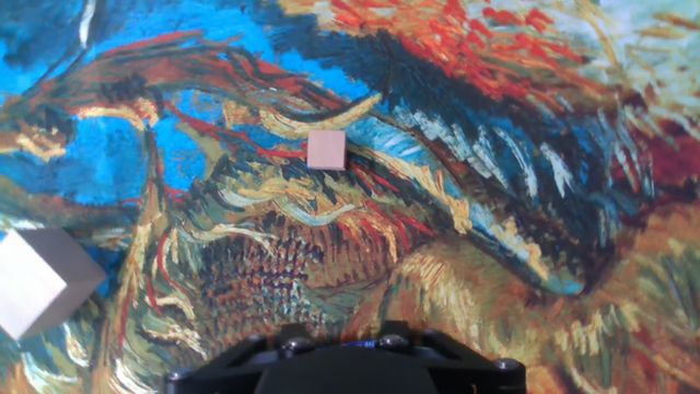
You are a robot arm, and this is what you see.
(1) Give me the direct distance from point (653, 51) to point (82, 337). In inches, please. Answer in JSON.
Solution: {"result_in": 21.2}
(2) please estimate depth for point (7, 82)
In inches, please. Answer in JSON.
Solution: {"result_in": 17.0}
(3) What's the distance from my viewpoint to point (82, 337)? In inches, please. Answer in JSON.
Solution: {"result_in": 16.7}
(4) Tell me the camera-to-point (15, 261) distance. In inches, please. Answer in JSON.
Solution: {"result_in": 14.4}
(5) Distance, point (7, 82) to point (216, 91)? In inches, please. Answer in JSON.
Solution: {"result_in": 7.2}
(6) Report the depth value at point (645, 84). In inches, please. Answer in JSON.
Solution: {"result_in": 16.2}
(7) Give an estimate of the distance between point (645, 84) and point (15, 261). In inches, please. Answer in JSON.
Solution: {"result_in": 20.3}
